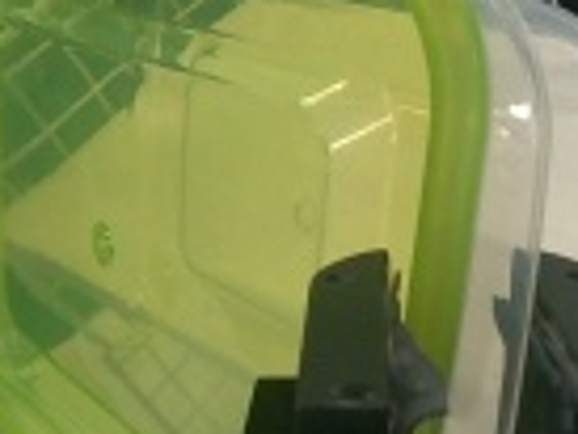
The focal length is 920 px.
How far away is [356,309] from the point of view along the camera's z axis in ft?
0.30

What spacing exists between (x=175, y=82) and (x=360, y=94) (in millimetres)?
43

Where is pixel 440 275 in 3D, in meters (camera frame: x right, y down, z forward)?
(0.015, 0.006, 0.090)

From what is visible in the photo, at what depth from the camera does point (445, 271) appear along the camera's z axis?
0.293ft

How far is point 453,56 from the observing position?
88 millimetres

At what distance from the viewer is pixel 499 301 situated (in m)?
0.09

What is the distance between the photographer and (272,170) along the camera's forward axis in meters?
0.17

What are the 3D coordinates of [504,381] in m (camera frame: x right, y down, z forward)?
(0.022, 0.017, 0.090)

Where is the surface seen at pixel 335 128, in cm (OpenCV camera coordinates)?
(0.8, -1.5, 15.9)

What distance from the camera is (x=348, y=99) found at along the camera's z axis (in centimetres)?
15.6

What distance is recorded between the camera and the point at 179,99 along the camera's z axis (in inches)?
7.09

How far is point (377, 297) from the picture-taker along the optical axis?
0.10 metres

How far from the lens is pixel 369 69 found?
0.15m
